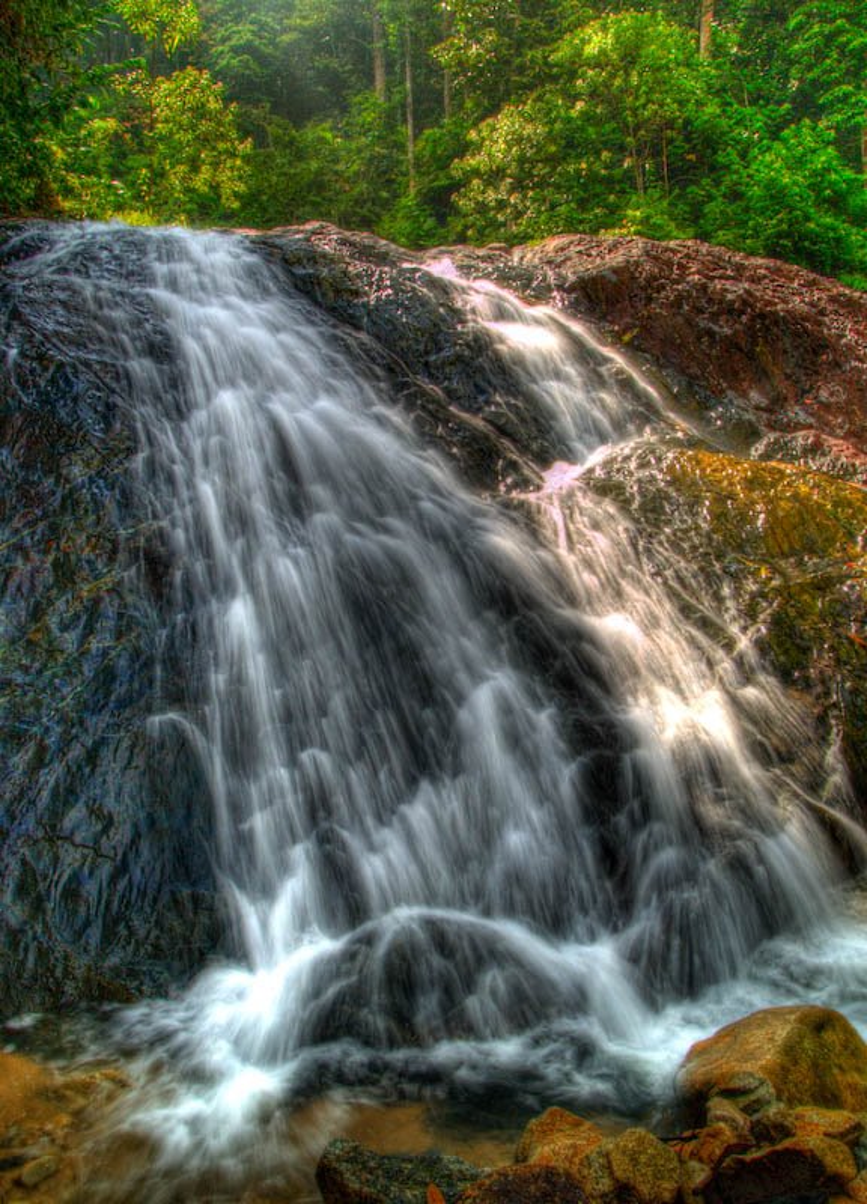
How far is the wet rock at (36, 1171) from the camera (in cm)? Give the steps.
Opposite edges: (19, 1182), (57, 1159)
Physical size ≈ 13.2 cm
Size in pixels = √((57 − 19)² + (1182 − 1159)²) = 44 px
Focal length ≈ 740 px
Depth = focal length × physical size / size in pixels = 740 × 13.2 / 44 = 222.0 cm
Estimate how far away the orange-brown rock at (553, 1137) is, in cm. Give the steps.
Opposite edges: (519, 1141), (603, 1140)
Physical size ≈ 25.5 cm
Size in pixels = √((603 − 519)² + (1141 − 1140)²) = 84 px
Depth = focal length × physical size / size in pixels = 740 × 25.5 / 84 = 224.6 cm
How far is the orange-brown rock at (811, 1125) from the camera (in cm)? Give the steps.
Opposite edges: (754, 1121), (866, 1131)
Physical size ≈ 31.4 cm
Size in pixels = √((866 − 754)² + (1131 − 1121)²) = 112 px
Depth = focal length × physical size / size in pixels = 740 × 31.4 / 112 = 207.5 cm
